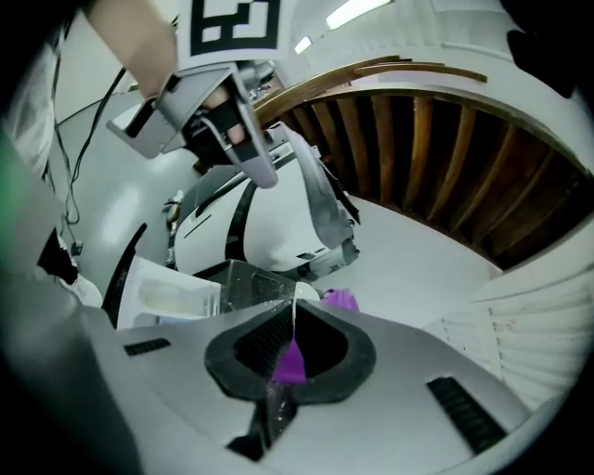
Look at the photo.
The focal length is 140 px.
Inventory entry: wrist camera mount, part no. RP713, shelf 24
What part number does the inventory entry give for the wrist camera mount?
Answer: RP713
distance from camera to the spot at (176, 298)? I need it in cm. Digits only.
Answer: 18.8
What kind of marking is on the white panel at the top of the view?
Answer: It has a blocky black-and-white square pattern, like a tracking marker.
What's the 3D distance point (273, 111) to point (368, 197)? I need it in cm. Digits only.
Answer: 139.7
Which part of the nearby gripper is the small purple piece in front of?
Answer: The small purple piece is in front of the gripper's black, dark-centred tip.
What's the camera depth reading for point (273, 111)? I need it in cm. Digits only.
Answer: 97.8
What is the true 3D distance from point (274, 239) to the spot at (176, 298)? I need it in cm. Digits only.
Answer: 32.6
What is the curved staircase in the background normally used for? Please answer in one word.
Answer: Climbing
